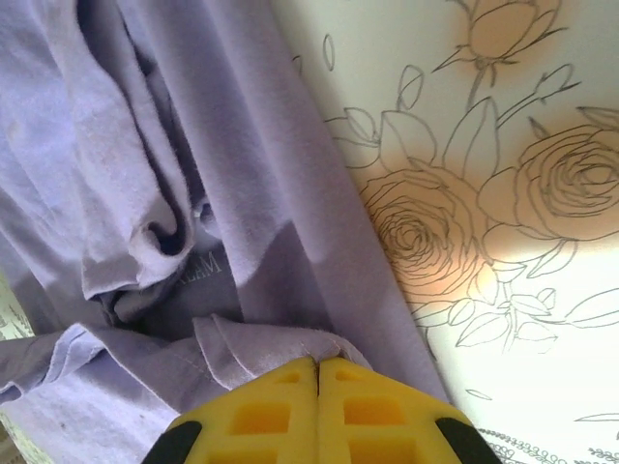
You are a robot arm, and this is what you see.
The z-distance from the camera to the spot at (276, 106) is 97 millimeters.
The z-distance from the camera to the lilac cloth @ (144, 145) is 122 millimeters.
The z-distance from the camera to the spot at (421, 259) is 108 millimeters.
